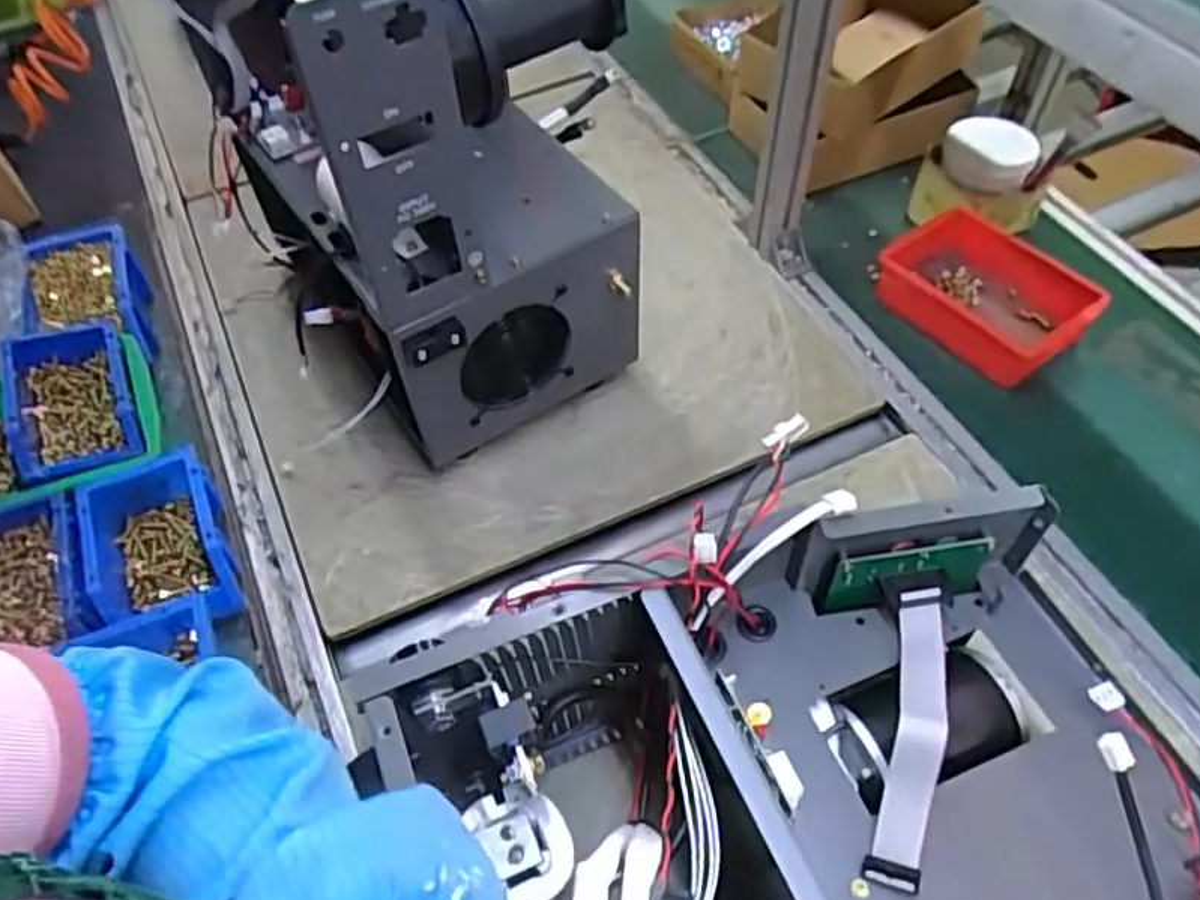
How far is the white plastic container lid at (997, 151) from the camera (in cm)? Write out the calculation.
Endpoints: (940, 155), (1041, 155)
Actual span ≈ 11.3 cm
Span in pixels = 1041 - 940 = 101 px
Focal length ≈ 840 px
Distance = focal length * actual span / span in pixels = 840 * 11.3 / 101 = 94.0 cm
